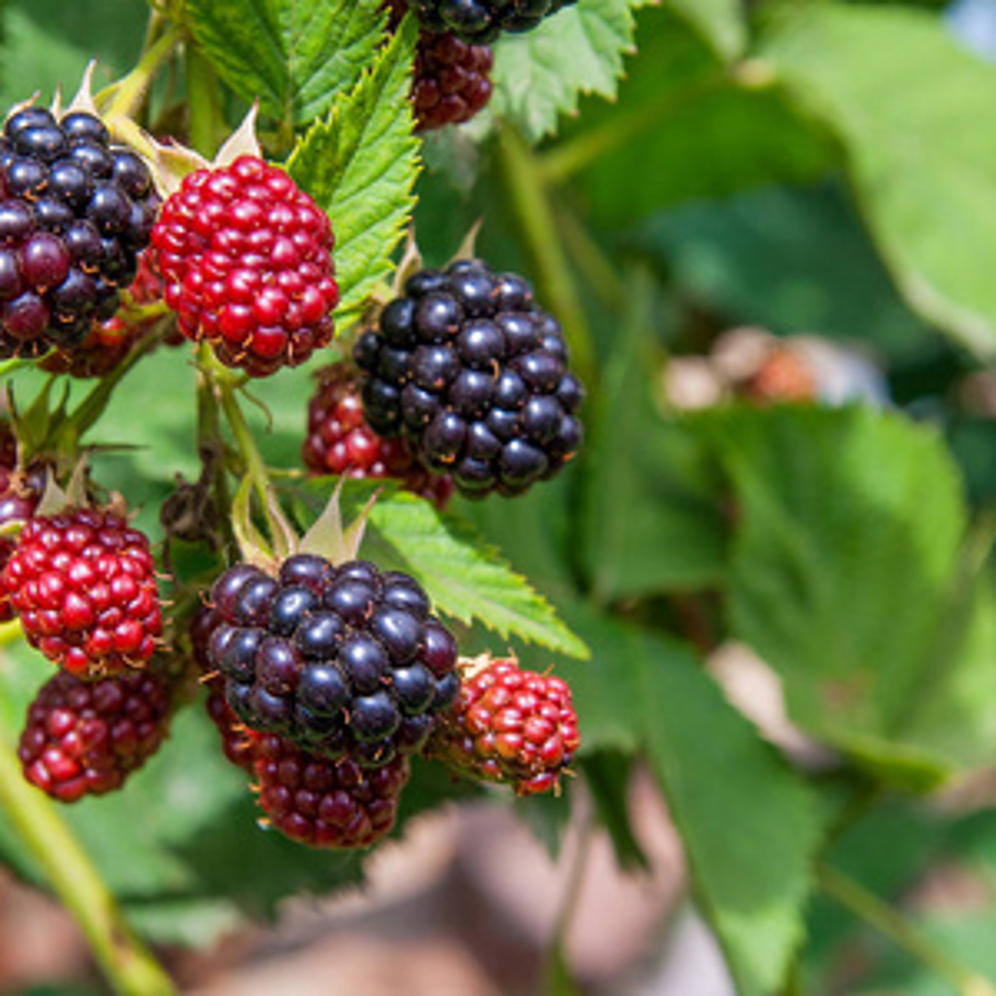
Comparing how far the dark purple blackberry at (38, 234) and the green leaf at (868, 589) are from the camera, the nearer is the dark purple blackberry.
